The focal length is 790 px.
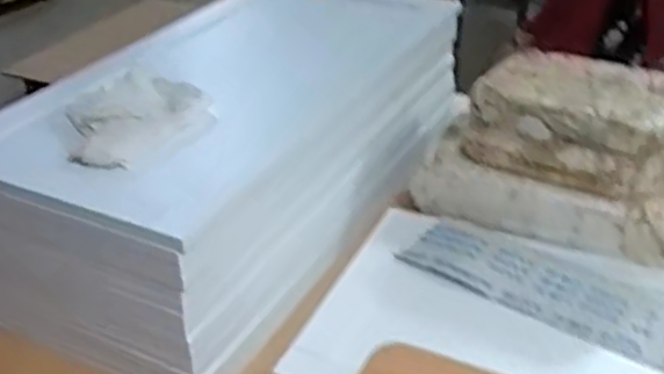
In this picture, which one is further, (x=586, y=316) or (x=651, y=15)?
(x=651, y=15)

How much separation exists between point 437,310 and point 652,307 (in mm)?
245

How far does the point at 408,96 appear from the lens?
1.16m

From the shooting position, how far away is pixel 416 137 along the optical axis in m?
1.22

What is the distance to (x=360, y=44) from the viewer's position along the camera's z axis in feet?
3.71

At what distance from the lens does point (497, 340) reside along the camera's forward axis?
2.929 feet

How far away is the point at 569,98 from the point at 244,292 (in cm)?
46.8

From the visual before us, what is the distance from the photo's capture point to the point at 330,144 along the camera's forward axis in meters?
0.93

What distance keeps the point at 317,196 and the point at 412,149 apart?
0.31 m

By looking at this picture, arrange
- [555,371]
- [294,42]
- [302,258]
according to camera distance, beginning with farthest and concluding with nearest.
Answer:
[294,42] > [302,258] > [555,371]

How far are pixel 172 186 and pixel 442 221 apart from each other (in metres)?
0.41

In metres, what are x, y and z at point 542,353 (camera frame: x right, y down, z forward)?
(0.229, 0.182, 0.876)

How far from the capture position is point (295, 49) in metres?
1.10

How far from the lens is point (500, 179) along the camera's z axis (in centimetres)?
102.5

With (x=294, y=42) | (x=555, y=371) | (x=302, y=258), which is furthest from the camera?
(x=294, y=42)

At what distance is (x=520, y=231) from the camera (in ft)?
3.37

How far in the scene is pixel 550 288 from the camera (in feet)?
3.16

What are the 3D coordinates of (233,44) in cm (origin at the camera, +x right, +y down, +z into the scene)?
(-13.9, -20.1, 110.9)

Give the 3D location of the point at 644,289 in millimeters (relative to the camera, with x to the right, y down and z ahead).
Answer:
(366, 121, 951)

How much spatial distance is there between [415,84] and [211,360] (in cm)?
55.2

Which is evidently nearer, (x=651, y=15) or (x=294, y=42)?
(x=294, y=42)

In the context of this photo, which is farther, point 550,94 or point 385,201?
point 385,201

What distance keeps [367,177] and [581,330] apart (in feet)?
1.10
